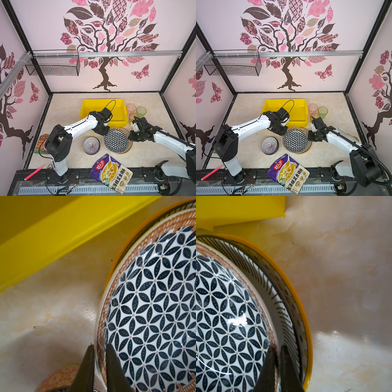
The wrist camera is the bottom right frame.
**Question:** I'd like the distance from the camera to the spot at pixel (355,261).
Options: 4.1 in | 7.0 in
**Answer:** 4.1 in

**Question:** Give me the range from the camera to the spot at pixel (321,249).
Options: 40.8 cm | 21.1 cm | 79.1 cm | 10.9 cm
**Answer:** 10.9 cm

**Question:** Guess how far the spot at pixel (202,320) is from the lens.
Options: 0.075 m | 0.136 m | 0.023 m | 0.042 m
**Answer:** 0.136 m

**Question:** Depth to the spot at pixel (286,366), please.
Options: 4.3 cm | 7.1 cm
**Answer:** 7.1 cm

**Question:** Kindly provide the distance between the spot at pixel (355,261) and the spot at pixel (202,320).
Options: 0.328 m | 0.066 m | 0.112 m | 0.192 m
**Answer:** 0.192 m

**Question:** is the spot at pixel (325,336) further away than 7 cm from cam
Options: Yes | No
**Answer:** Yes

